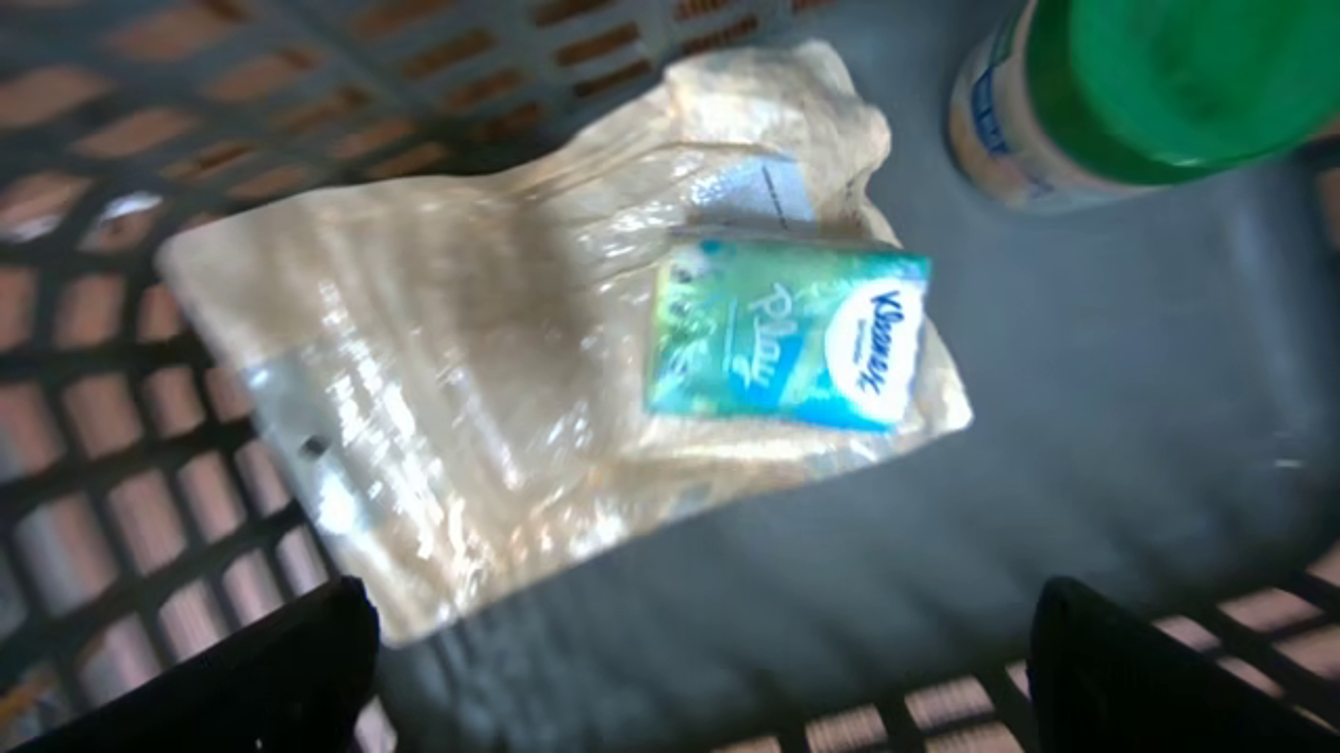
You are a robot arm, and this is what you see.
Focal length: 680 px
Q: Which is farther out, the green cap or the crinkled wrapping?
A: crinkled wrapping
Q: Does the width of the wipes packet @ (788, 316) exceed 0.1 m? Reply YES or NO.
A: NO.
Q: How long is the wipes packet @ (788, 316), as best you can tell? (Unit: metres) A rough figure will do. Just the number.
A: 0.07
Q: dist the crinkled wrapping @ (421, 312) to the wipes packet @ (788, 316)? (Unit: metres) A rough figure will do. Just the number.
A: 0.12
